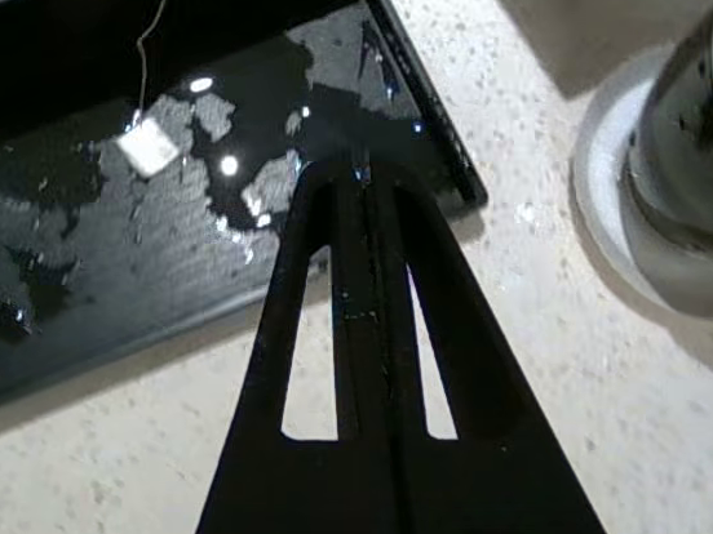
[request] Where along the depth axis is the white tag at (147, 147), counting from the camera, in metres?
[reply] 0.315 meters
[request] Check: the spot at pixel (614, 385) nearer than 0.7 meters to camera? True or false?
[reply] true
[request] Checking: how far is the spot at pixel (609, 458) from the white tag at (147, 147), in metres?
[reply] 0.206 meters
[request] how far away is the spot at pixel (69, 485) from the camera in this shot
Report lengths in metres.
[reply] 0.298 meters
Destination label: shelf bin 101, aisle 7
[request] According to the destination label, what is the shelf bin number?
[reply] The shelf bin number is 101.
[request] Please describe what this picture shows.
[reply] A black gripper is positioned over a speckled pale countertop, with its tip at a wet-looking black tray holding a small white tag on a string, while a cylindrical object on a white disc stands to the right.
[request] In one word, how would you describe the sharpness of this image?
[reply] Soft
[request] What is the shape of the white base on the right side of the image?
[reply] Round
